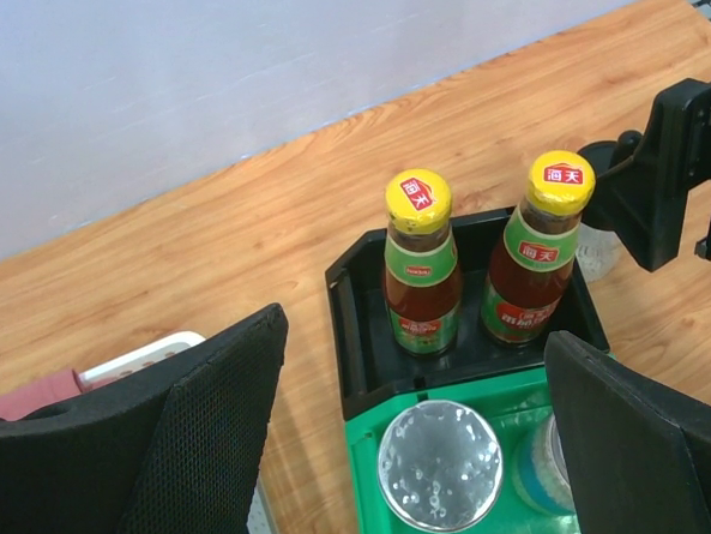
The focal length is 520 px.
Pixel (476, 463) closer than 0.1 m to the lens? No.
Give the depth of the green bin at (362, 471) relative to the camera. No need to be exact. Reply in plain English. The range from the camera to the green bin at (362, 471) is 0.34 m.
depth of pixel (68, 186)
No need to be exact. Reply in plain English. Pixel (68, 186) has a depth from the camera of 0.47 m.
What distance is the black bin at (347, 327) from the camera at? No need to be exact. Reply in plain English. The estimated depth of the black bin at (347, 327) from the camera is 0.39 m.
Farther one, pixel (192, 78) or pixel (287, 166)? Reply in plain English. Comparing pixel (287, 166) and pixel (192, 78), the more distant object is pixel (287, 166).
